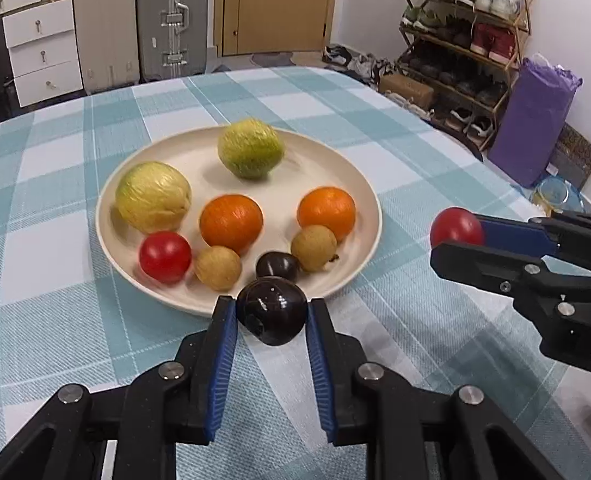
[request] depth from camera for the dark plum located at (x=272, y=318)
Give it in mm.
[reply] 110
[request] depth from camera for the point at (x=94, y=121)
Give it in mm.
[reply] 335
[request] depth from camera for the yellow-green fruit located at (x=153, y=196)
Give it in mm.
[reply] 192
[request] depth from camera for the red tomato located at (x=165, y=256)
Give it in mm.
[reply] 175
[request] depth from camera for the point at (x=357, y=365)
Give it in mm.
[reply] 84
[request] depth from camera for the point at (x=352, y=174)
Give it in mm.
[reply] 258
